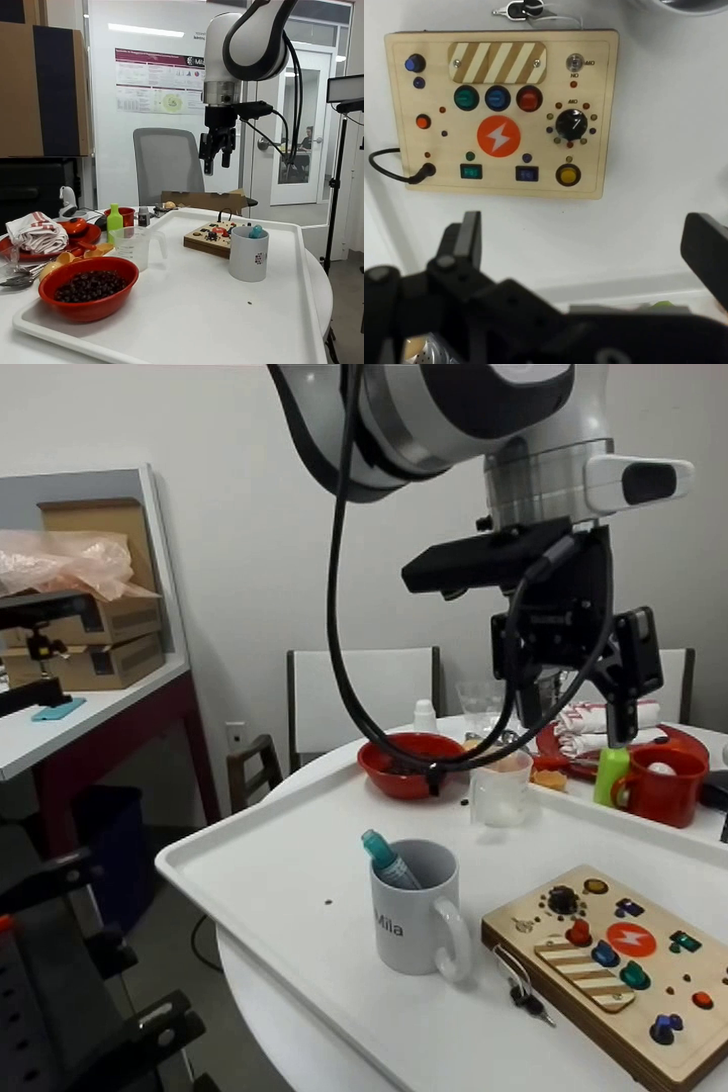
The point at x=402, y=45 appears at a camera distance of 30.6cm.
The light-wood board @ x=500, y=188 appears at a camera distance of 35.6cm.
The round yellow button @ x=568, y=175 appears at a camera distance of 34.4cm.
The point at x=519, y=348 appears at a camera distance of 8.0cm.
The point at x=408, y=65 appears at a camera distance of 29.7cm.
